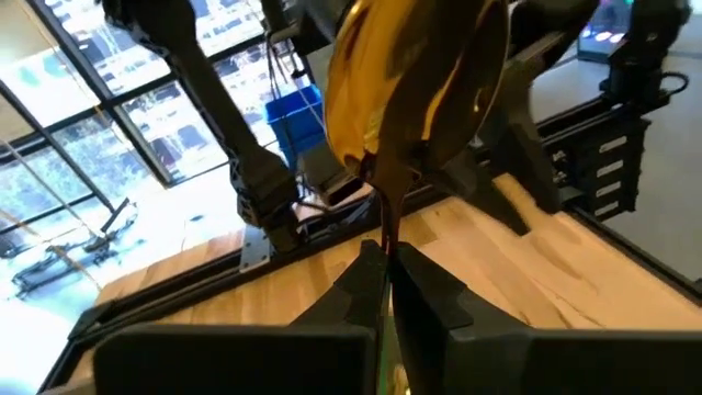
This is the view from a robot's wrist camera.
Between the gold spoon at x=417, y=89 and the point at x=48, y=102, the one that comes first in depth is the gold spoon at x=417, y=89.
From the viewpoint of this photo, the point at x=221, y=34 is 2.49 m away.
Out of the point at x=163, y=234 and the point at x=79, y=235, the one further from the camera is the point at x=79, y=235.
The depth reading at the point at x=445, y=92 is 0.09 m.
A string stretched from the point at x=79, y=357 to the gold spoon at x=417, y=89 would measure 0.68 m.
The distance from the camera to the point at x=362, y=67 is 0.09 m.
